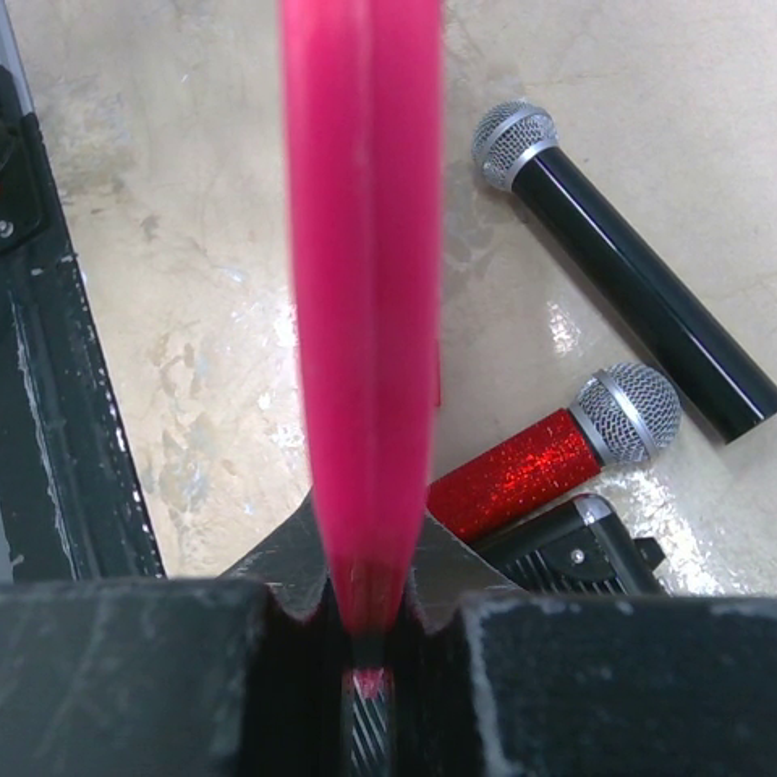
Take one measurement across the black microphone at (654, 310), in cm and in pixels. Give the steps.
Real size ≈ 22.1 cm
Edge pixels: (489, 114), (753, 427)
Size in pixels = √((753 - 489)² + (427 - 114)²) = 409 px
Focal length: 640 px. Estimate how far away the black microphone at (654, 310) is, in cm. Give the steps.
Distance from the camera = focal length × real size / size in pixels = 640 × 22.1 / 409 = 34.6 cm
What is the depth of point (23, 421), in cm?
47.5
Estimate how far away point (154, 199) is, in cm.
49.4
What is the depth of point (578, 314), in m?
0.367
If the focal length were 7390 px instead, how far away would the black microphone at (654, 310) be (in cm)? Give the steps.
Distance from the camera = focal length × real size / size in pixels = 7390 × 22.1 / 409 = 399.3 cm
